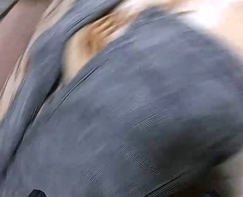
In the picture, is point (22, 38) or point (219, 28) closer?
point (219, 28)

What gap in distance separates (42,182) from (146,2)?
27.0 centimetres

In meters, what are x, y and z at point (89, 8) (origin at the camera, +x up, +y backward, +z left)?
(0.158, -0.294, 0.053)

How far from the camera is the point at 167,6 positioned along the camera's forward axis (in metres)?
0.19

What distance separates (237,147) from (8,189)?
0.37m

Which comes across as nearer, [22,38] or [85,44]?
[85,44]

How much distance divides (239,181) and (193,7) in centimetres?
16.7

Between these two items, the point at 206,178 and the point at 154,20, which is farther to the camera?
the point at 154,20

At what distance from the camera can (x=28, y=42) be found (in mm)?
632

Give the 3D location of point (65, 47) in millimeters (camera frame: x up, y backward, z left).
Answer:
(82, -272, 84)

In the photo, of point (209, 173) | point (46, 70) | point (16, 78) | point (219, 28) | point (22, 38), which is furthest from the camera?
point (22, 38)

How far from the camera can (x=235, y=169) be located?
0.10m

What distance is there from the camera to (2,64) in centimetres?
64.8

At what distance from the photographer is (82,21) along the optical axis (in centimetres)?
27.2

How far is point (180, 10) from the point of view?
177 mm

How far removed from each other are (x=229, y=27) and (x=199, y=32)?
0.03 m

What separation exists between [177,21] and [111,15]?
112mm

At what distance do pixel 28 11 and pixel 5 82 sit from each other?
290mm

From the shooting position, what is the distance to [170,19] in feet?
0.59

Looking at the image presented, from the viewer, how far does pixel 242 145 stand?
4.16 inches

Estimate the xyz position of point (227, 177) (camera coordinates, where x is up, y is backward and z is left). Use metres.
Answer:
(-0.051, -0.106, -0.074)

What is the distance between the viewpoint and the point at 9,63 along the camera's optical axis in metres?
0.66

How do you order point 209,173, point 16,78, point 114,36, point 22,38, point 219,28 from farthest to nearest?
point 22,38 > point 16,78 > point 114,36 > point 219,28 > point 209,173
